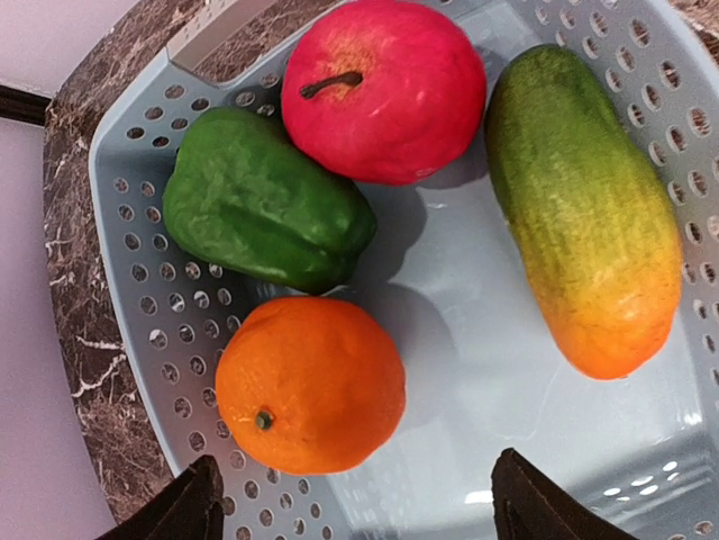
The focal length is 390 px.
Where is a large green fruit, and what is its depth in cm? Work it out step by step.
Location: (253, 207)
Opposite edges: (248, 273), (292, 146)
Size in pixels = √((292 - 248)² + (273 - 146)²) = 134 px
Actual size ≈ 5.0 cm
Distance = focal length · actual size / size in pixels = 390 · 5.0 / 134 = 14.6 cm
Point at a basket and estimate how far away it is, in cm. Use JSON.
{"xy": [630, 444], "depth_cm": 12.9}
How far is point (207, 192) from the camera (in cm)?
13.7
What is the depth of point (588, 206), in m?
0.10
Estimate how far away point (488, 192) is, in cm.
15.6
